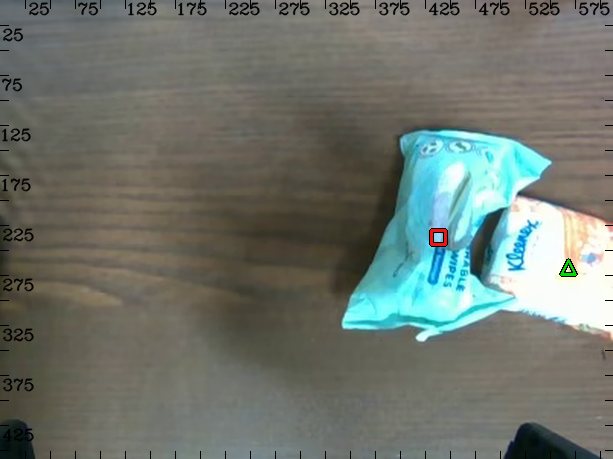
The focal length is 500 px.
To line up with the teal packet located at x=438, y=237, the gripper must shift right.
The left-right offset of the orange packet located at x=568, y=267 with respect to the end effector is six inches right.
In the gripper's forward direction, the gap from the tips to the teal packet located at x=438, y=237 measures six inches.
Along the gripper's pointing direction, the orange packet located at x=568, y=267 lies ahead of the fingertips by six inches.
